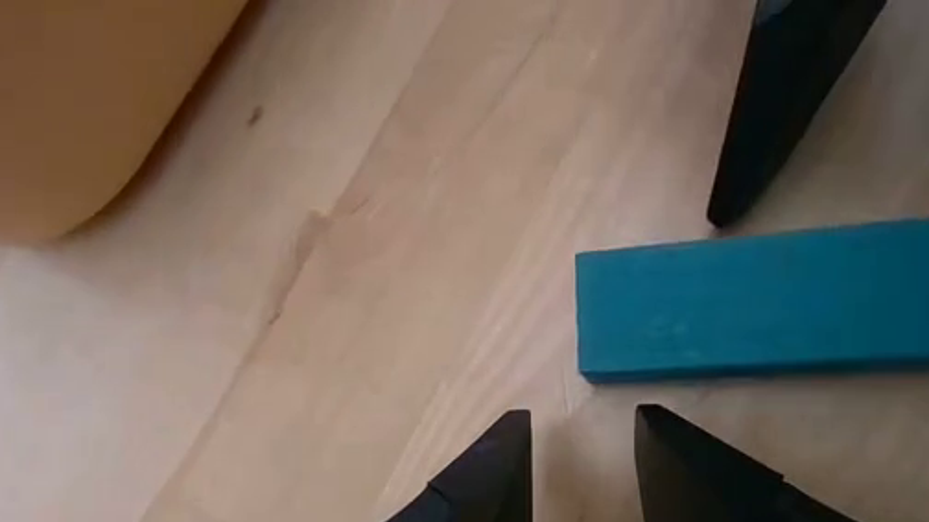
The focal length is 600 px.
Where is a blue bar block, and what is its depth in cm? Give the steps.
Pixel: (891, 294)
Edge pixels: (797, 233), (806, 370)
Span in the image = √((806 − 797)² + (370 − 233)²) = 137 px
Real span ≈ 2.4 cm
Depth = focal length × real span ÷ span in the image = 600 × 2.4 ÷ 137 = 10.5 cm
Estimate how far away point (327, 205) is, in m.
0.146
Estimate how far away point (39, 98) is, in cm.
12.5
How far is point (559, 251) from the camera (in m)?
0.129
